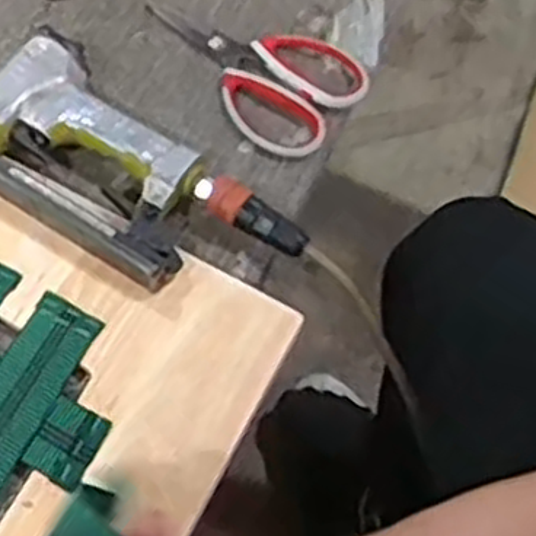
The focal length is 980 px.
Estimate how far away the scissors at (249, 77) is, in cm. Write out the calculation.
Edge pixels: (157, 22), (359, 63)
Actual span parallel to the image plane ≈ 15.8 cm
Apparent span = √((359 - 157)² + (63 - 22)²) = 206 px
Depth = focal length × actual span / apparent span = 980 × 15.8 / 206 = 75.2 cm
